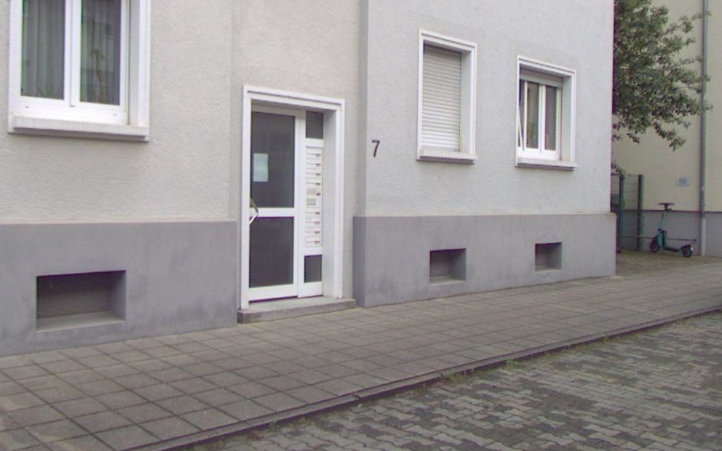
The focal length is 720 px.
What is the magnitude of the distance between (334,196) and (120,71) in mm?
3056

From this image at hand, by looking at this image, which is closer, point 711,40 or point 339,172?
point 339,172

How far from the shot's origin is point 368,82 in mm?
8655

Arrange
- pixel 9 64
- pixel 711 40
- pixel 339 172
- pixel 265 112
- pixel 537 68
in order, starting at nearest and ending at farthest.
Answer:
pixel 9 64, pixel 265 112, pixel 339 172, pixel 537 68, pixel 711 40

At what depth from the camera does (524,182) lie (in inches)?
446

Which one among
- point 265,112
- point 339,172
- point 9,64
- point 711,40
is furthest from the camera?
point 711,40

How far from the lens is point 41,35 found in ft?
19.7

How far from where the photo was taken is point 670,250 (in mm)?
19557

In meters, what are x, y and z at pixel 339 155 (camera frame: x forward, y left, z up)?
(8.52, 0.27, 0.80)

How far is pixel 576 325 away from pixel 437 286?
1.84 m

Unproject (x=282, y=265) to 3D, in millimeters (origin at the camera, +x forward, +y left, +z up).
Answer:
(8148, 893, -436)

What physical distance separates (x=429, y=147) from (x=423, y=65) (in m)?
1.01

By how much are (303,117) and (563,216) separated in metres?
5.52

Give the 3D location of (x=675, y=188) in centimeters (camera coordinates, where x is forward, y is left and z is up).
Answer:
(1945, -776, 92)

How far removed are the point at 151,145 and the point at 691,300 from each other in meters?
8.05

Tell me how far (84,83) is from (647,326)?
22.1 feet

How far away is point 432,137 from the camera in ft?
32.3

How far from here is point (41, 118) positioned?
18.2 ft

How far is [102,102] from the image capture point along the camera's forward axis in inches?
251

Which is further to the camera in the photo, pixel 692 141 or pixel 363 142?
pixel 692 141

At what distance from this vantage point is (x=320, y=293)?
340 inches

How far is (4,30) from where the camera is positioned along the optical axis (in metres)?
5.36

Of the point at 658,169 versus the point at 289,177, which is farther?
the point at 658,169
